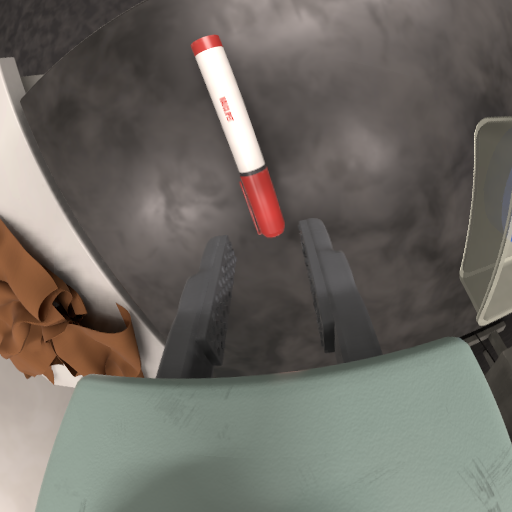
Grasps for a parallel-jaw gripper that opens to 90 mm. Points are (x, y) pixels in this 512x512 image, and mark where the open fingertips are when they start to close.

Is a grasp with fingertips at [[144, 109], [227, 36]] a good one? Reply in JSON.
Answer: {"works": false, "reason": "off_balance"}

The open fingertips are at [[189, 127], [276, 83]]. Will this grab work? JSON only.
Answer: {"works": true}

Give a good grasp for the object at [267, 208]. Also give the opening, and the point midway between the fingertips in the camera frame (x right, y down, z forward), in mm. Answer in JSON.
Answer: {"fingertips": [[213, 148], [273, 130]], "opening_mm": 39, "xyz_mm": [-8, -73, 149]}

